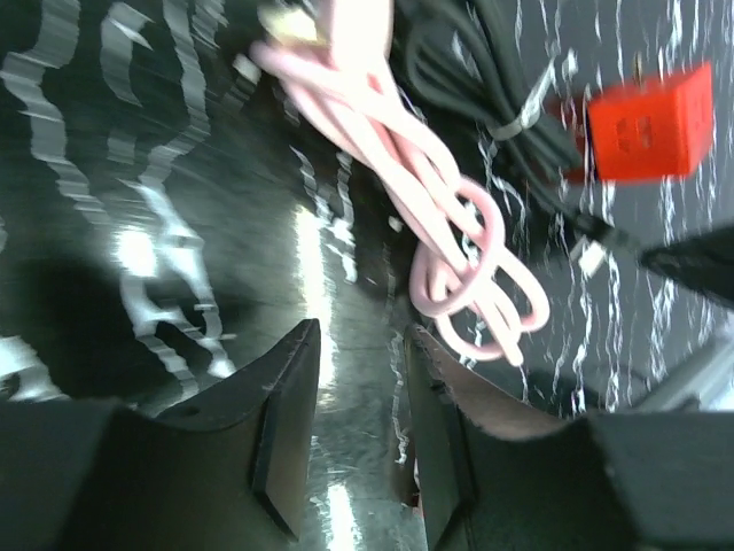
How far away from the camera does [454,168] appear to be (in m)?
0.170

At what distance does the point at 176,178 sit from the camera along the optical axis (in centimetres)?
14.6

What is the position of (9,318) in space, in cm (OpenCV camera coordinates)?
(-9.9, 1.1, 12.2)

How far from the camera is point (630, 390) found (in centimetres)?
41.9

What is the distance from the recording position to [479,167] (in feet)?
0.804

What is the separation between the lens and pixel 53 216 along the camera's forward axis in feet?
0.413

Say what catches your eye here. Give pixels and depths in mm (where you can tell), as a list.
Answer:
- worktop [149,172]: 141 mm
- looped pink cable [492,234]
- red cube [648,121]: 289 mm

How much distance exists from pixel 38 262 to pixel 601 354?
1.258 feet

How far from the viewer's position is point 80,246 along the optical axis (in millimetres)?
131

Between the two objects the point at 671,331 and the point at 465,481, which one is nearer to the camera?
the point at 465,481

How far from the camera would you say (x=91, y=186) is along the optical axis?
131mm

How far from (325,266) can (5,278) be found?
105 mm

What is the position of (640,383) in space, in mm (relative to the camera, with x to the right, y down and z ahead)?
(267, 102, 435)

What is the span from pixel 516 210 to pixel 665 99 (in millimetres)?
119

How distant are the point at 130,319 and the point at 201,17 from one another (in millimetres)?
101

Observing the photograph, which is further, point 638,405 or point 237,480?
point 638,405

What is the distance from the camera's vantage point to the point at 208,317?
0.516ft

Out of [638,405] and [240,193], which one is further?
[638,405]
